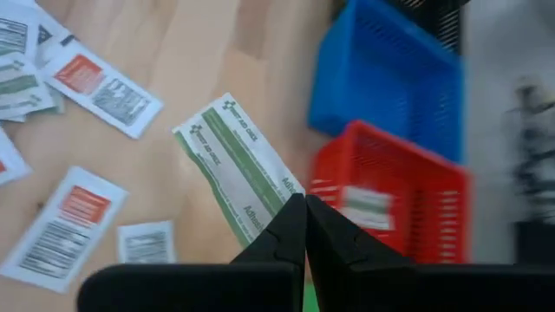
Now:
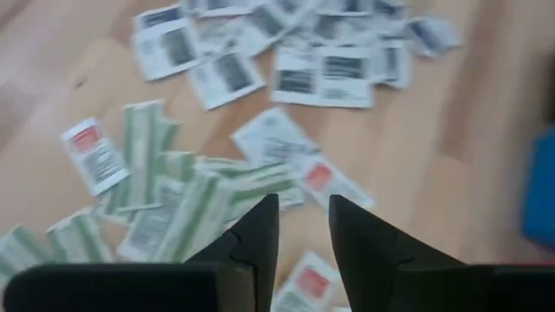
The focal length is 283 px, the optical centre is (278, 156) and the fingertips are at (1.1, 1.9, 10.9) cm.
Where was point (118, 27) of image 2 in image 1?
out of view
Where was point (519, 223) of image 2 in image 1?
[307, 114]
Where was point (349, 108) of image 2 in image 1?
out of view
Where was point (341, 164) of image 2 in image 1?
[113, 59]
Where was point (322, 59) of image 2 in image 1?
out of view
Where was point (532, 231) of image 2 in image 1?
[316, 120]
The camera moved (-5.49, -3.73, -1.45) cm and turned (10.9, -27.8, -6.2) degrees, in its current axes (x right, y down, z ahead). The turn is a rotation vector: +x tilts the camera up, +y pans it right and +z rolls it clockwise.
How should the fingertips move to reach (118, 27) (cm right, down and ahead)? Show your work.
Match in image 1: out of view, so can't triangulate
Depth by eye ≈ 25.9 cm
Right of the camera ≈ -14.8 cm
Down from the camera ≈ -12.0 cm
From the fingertips = (right, down, depth) - fingertips = (-14.8, -12.0, 25.9) - (1.1, 1.9, 10.9) = (-15.9, -13.9, 15.0) cm
Between the fingers? no
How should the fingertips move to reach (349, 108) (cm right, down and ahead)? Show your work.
Match in image 1: out of view, so can't triangulate
Depth by eye ≈ 25.1 cm
Right of the camera = (x - centre x) × depth / focal length = (349 - 278) × 25.1 / 283 = 6.3 cm
Down from the camera = (y - centre y) × depth / focal length = (108 - 156) × 25.1 / 283 = -4.3 cm
From the fingertips = (right, down, depth) - fingertips = (6.3, -4.3, 25.1) - (1.1, 1.9, 10.9) = (5.2, -6.2, 14.2) cm
Between the fingers? no
